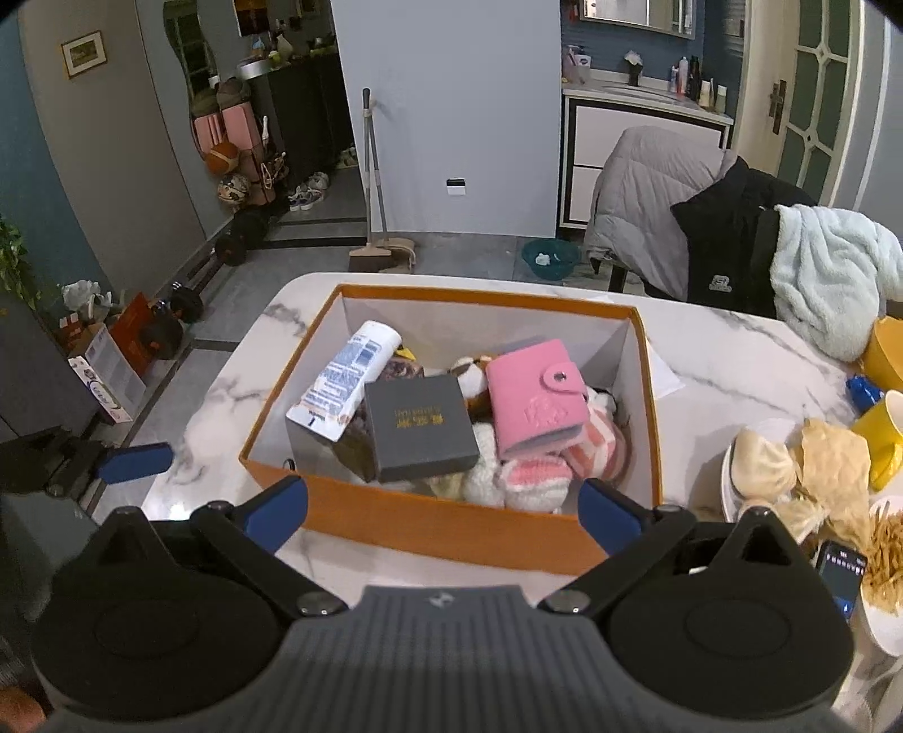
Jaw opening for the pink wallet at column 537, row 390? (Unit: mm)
About 78 mm.
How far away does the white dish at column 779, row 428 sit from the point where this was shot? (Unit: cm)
About 34.8 cm.
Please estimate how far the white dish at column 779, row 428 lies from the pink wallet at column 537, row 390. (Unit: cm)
About 28.5 cm.
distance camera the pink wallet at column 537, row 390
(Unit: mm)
About 342 mm.
